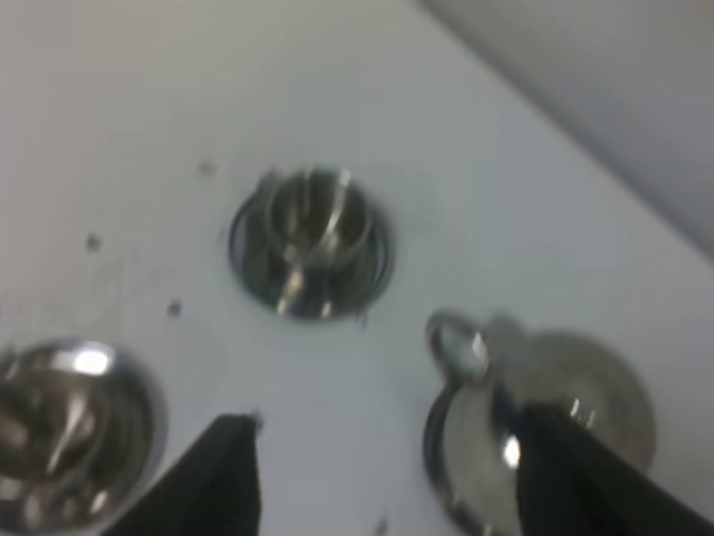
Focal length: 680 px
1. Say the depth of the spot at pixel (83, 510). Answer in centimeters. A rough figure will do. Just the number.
32
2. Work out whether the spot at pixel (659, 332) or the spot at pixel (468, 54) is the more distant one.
spot at pixel (468, 54)
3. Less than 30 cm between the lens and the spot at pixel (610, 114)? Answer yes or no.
No.
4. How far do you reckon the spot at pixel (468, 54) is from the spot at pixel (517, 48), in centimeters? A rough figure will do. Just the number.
5
